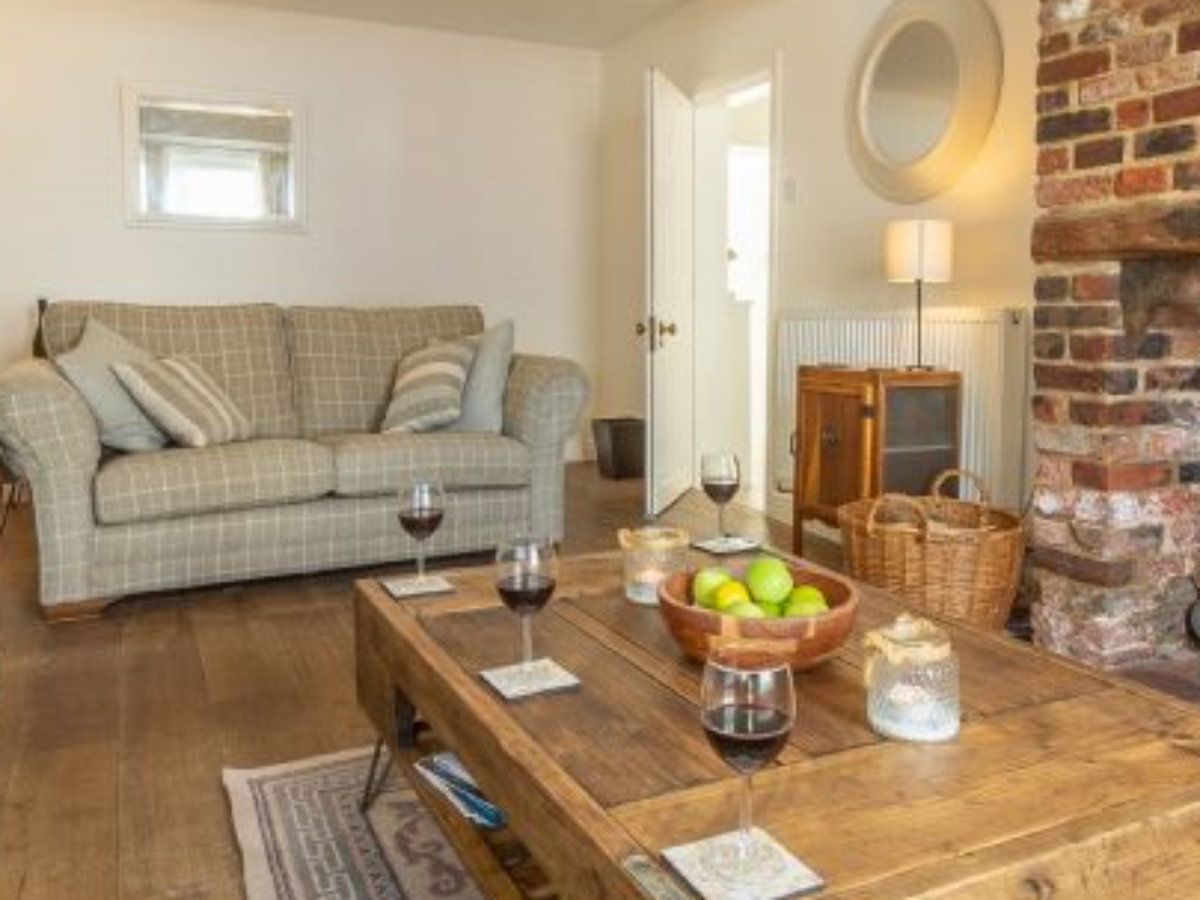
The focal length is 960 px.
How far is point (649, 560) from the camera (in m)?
1.585
